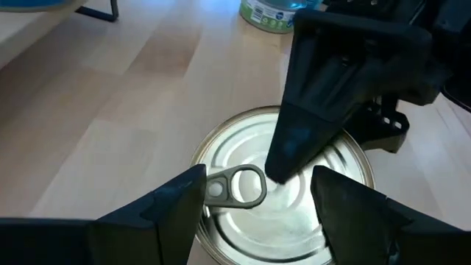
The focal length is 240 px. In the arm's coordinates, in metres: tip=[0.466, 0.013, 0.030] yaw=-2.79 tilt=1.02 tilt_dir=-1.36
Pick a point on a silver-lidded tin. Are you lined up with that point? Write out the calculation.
Silver-lidded tin: pixel (270, 234)
Going straight down, the gripper lands at: (255, 183)
Offset right in the image ≈ 0.008 m
Offset up in the image ≈ -0.023 m
Image right, in the arm's axes = (cos(yaw), sin(yaw)) = (cos(-2.79), sin(-2.79)) = (-0.939, -0.344)
Image up, in the arm's axes = (-sin(yaw), cos(yaw)) = (0.344, -0.939)
Move = offset right × image right + offset up × image up = 0.008 × (-0.939, -0.344) + (-0.023) × (0.344, -0.939) = (-0.015, 0.019) m
Goal = tip + move = (0.466, 0.013) + (-0.015, 0.019) = (0.451, 0.032) m
Distance to move = √((-0.015)² + 0.019²) = 0.024 m
Lined up (within 0.02 m)? 0.024 ≥ 0.02, so no
